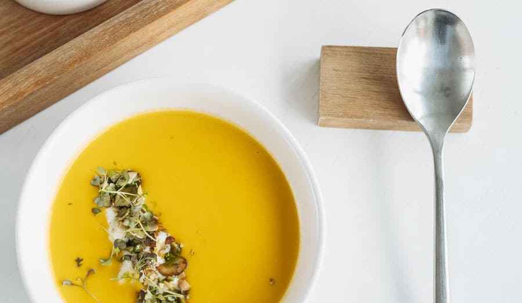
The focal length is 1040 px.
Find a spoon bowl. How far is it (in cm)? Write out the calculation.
Pixel: (436, 68)
Endpoints: (432, 128), (437, 9)
Apparent size = √((437 - 432)² + (128 - 9)²) = 119 px
Real size ≈ 6.4 cm
Distance = focal length · real size / apparent size = 1040 · 6.4 / 119 = 55.9 cm
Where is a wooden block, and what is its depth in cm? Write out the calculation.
Pixel: (366, 91)
Endpoints: (320, 72), (467, 130)
Apparent size = √((467 - 320)² + (130 - 72)²) = 158 px
Real size ≈ 8.5 cm
Distance = focal length · real size / apparent size = 1040 · 8.5 / 158 = 55.9 cm
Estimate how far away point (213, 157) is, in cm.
55.0
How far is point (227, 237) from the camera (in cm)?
54.4
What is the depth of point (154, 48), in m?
0.573
